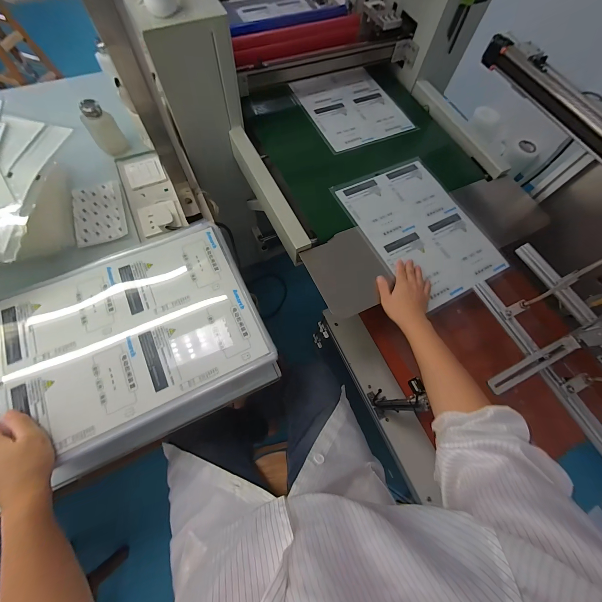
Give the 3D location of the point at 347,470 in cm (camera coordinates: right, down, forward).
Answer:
(8.3, 30.3, 47.2)

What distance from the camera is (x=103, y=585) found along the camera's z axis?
3.454ft

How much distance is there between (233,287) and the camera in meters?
0.462

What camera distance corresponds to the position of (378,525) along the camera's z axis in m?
0.246

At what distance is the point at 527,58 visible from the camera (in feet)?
2.069

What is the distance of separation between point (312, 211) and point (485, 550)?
91.3 cm

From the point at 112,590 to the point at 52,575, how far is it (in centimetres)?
124.3

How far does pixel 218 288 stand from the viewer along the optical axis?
1.526ft

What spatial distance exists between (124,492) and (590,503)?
2.103m

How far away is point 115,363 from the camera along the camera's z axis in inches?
16.02

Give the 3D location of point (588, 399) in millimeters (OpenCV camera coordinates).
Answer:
(732, 251, 672)

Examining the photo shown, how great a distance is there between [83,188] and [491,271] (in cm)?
99.4

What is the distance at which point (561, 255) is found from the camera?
2.641ft

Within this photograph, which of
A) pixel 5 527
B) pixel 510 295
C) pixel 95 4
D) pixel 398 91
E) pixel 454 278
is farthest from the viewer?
pixel 398 91

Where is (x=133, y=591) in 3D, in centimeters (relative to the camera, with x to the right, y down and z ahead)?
(-70.2, 121.8, 110.8)

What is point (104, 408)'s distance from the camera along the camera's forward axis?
38.7 cm

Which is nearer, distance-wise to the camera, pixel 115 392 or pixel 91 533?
pixel 115 392

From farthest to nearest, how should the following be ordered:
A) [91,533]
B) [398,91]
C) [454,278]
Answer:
[91,533]
[398,91]
[454,278]

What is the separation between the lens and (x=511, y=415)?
354 mm

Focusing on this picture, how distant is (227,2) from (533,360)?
1549 mm

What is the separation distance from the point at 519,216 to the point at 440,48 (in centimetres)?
55.6

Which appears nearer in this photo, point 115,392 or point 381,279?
point 115,392

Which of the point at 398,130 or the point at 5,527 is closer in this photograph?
the point at 5,527
